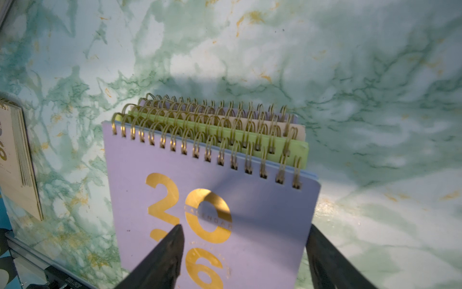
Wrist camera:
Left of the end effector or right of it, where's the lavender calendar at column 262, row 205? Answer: right
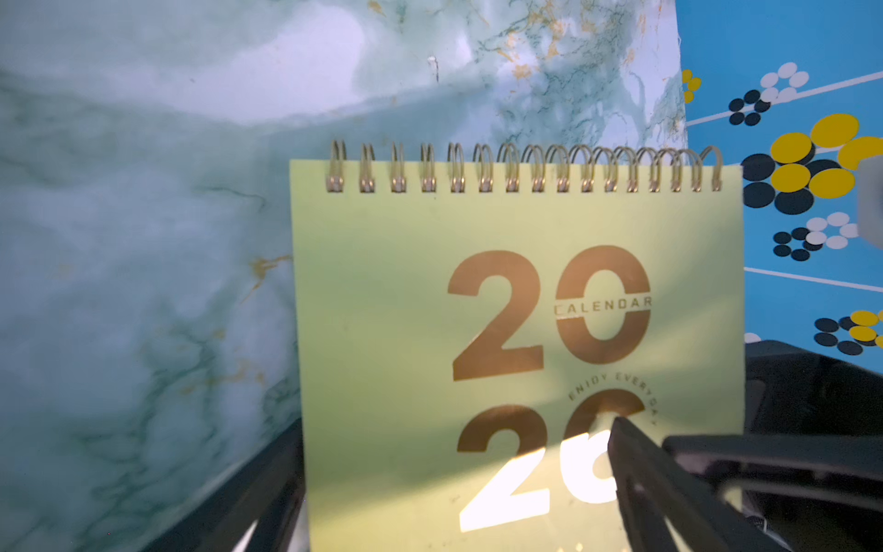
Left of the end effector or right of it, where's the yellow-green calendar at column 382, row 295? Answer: left
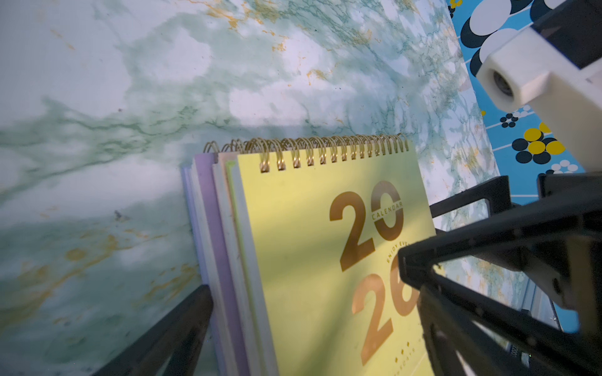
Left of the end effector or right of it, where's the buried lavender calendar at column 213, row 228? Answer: left
